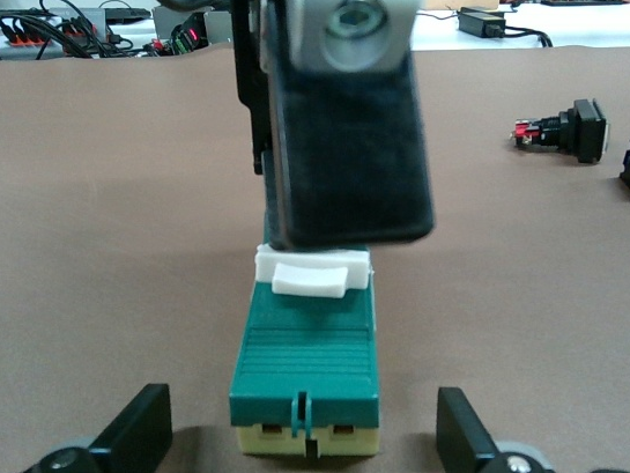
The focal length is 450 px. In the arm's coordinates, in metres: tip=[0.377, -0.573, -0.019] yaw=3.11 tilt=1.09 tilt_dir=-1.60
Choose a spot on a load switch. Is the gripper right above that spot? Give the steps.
Load switch: at (305, 366)
Going straight down, the gripper lands at: (303, 412)
Offset right in the image ≈ 0.003 m
Offset up in the image ≈ -0.012 m, after correcting for the viewing angle (in raw pixels, the point is above the landing spot)
Image right, in the arm's axes = (cos(yaw), sin(yaw)) = (cos(3.11), sin(3.11)) = (-1.000, 0.032)
Image up, in the arm's axes = (-sin(yaw), cos(yaw)) = (-0.032, -1.000)
Move = offset right · image right + offset up · image up = 0.003 · (-1.000, 0.032) + (-0.012) · (-0.032, -1.000) = (-0.003, 0.012) m
Target = tip + move = (0.377, -0.573) + (-0.003, 0.012) = (0.374, -0.561) m
Distance to move = √((-0.003)² + 0.012²) = 0.012 m
Lined up (within 0.02 m)? 0.012 < 0.02, so yes
